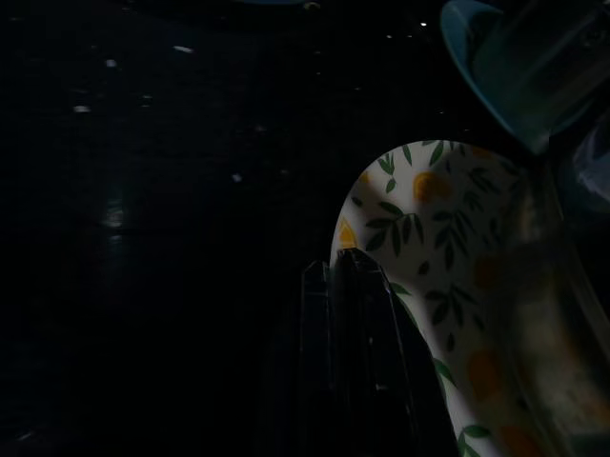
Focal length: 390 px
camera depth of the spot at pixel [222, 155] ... 13 cm
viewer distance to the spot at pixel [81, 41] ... 12 cm
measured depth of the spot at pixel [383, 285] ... 9 cm
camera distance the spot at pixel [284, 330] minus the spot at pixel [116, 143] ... -4 cm
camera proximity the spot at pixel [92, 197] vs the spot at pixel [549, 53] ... the spot at pixel [92, 197]
